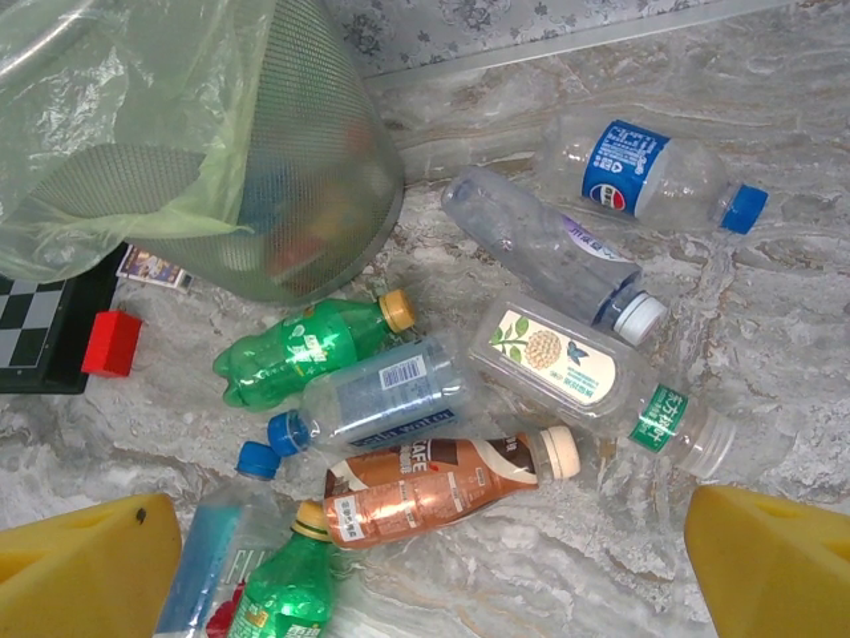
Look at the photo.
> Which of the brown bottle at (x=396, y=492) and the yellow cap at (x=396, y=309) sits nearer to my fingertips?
brown bottle
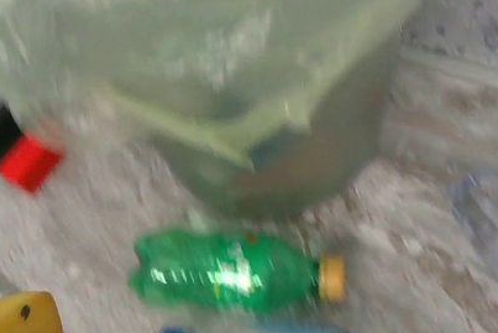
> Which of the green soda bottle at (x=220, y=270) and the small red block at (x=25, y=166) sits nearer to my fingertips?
green soda bottle
